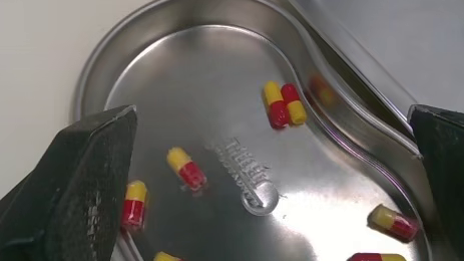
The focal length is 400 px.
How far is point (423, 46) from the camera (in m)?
0.20
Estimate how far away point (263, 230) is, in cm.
14.6
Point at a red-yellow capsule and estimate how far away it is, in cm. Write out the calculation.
Location: (132, 220)
Endpoints: (131, 229), (139, 181)
Apparent span = sqrt((139 - 131)^2 + (229 - 181)^2) = 49 px
Actual span ≈ 1.8 cm
Distance from the camera = focal length * actual span / apparent span = 400 * 1.8 / 49 = 14.7 cm
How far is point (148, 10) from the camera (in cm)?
18.7
